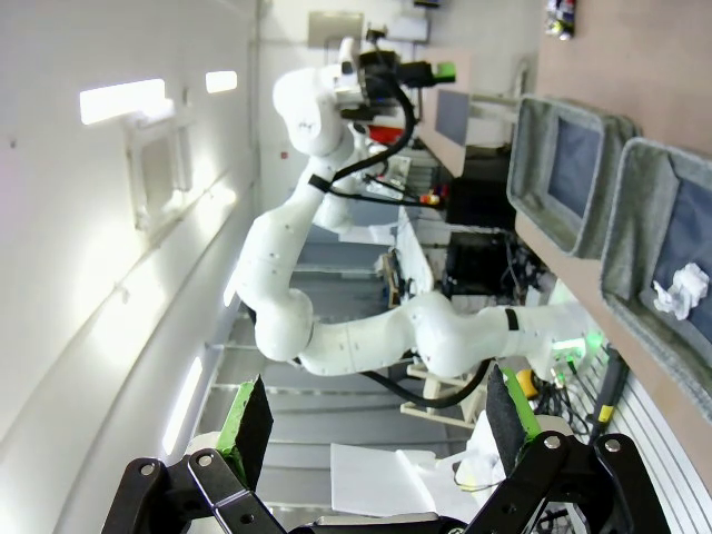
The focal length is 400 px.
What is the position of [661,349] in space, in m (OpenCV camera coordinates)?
(0.343, 0.080, 0.361)

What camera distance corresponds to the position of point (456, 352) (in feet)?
2.534

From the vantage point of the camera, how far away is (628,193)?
42.2 centimetres

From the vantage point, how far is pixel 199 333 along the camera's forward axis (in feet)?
12.259

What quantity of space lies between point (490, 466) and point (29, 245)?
2.026 m

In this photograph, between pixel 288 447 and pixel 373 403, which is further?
pixel 373 403

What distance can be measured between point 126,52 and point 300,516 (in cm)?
343.9

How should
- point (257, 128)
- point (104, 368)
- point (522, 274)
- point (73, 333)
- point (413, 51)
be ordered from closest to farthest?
point (73, 333) < point (104, 368) < point (522, 274) < point (413, 51) < point (257, 128)

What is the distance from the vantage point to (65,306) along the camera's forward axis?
170.8 cm

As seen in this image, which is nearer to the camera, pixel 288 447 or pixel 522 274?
pixel 522 274

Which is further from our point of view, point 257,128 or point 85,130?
point 257,128

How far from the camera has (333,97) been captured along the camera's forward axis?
2.273 ft

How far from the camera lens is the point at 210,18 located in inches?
137.91

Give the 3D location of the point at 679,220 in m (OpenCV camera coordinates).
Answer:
(0.404, -0.072, 0.391)

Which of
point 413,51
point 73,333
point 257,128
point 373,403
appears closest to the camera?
point 73,333

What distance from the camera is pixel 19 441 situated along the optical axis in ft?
4.065

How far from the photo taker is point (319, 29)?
210.12 inches

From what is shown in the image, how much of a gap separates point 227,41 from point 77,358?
13.097 ft

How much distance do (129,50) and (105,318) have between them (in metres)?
1.745

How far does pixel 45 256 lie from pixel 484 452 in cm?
200.5

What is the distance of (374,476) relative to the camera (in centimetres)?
112.7

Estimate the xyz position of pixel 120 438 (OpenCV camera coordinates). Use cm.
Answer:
(-148.9, 101.9, 216.1)

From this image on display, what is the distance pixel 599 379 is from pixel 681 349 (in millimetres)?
419
